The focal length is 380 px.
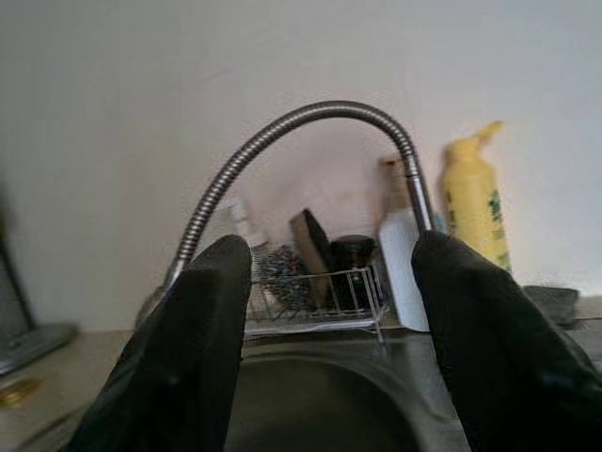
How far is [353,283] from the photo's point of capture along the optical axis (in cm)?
42.7

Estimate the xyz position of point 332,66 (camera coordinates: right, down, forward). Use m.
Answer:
(0.038, -0.185, 0.451)

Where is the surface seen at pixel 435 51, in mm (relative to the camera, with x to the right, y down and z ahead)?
(144, -181, 402)

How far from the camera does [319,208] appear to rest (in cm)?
48.5

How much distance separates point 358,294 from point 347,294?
1.3cm

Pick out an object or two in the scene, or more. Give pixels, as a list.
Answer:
- wire rack (321, 301)

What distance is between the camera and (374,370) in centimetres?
37.2

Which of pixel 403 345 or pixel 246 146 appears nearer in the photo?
pixel 246 146

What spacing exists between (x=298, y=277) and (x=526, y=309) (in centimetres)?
38.4

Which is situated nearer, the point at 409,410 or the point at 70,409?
the point at 409,410

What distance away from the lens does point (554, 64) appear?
0.360m

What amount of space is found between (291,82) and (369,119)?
18.8 cm

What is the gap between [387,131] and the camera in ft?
1.074

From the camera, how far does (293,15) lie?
459mm

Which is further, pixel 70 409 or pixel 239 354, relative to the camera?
pixel 70 409

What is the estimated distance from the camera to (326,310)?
0.443 metres

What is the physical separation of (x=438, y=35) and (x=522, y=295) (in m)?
0.406

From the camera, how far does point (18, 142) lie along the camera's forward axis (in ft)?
2.640
